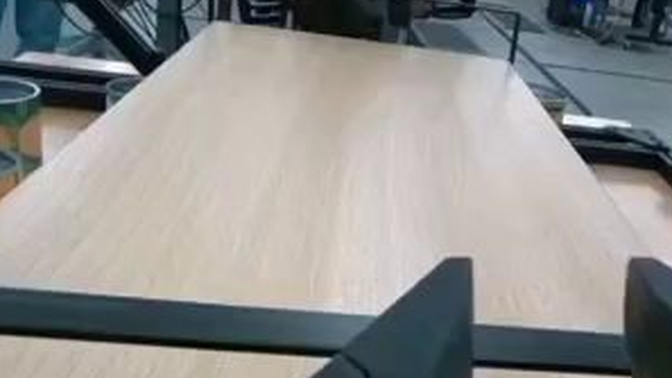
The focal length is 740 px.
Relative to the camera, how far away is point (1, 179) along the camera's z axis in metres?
0.523

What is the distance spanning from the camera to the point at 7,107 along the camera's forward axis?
58.6 centimetres

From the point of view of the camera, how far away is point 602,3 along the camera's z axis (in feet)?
13.940

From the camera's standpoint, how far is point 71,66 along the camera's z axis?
2.701 ft

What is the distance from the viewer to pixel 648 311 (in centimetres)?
8.9

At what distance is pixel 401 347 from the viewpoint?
2.94 inches

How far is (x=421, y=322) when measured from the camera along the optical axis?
0.081 metres

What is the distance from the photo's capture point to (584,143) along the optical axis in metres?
0.784

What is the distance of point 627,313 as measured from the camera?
0.333ft
